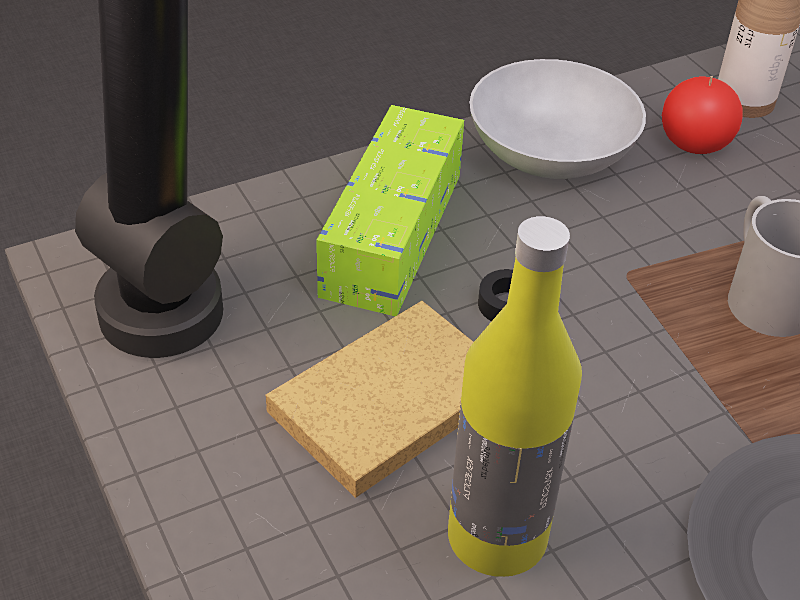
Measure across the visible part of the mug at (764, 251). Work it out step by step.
Physical size: about 12.3 cm
Edge pixels: (764, 196), (764, 333)
Size in the image = 333 - 196 = 137 px
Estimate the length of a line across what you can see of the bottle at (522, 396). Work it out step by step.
Physical size: about 7.4 cm
Edge pixels: (463, 385), (575, 407)
Size in the image = sqrt((575 - 463)^2 + (407 - 385)^2) = 114 px
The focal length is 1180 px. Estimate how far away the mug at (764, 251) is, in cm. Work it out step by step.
Depth = focal length * physical size / size in the image = 1180 * 12.3 / 137 = 105.9 cm
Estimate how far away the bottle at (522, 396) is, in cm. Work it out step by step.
Depth = focal length * physical size / size in the image = 1180 * 7.4 / 114 = 76.6 cm
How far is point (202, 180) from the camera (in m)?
2.250
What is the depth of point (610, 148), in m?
1.226
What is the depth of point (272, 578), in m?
0.863
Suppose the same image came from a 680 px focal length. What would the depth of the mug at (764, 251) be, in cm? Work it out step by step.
Depth = focal length * physical size / size in the image = 680 * 12.3 / 137 = 61.1 cm
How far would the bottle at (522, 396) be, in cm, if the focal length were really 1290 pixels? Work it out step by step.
Depth = focal length * physical size / size in the image = 1290 * 7.4 / 114 = 83.7 cm
